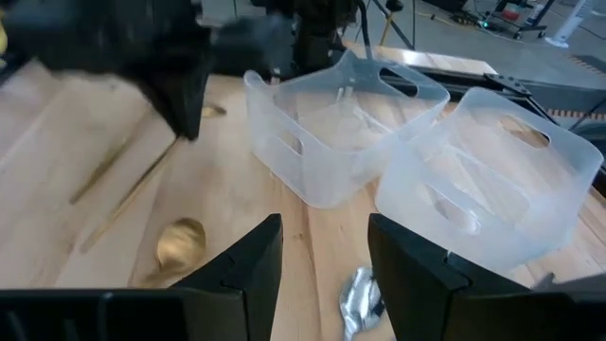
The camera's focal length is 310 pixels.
If you want to line up with the silver spoon located at column 359, row 302, is it a left or a right move? Tell me briefly.
For the silver spoon located at column 359, row 302, it's right.
Given the gripper's current pointing direction, how far ahead of the fingertips is the silver spoon located at column 359, row 302? Tell me briefly.
8.3 cm from the fingertips.
What vertical offset, in the gripper frame, lies between the silver spoon located at column 359, row 302 and the gripper's approach axis? Tell me briefly.
11.4 cm down relative to the gripper axis.
